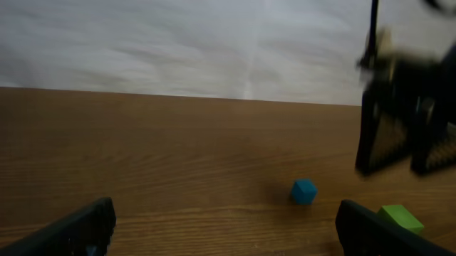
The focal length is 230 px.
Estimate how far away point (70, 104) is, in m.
0.51
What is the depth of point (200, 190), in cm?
35.0
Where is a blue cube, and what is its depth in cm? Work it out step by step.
Position in the image: (304, 191)
Endpoints: (291, 192), (317, 192)
Apparent size = 317 − 291 = 26 px
Real size ≈ 3.9 cm
Depth = focal length × real size ÷ apparent size = 230 × 3.9 ÷ 26 = 34.5 cm
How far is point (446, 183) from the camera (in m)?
0.48
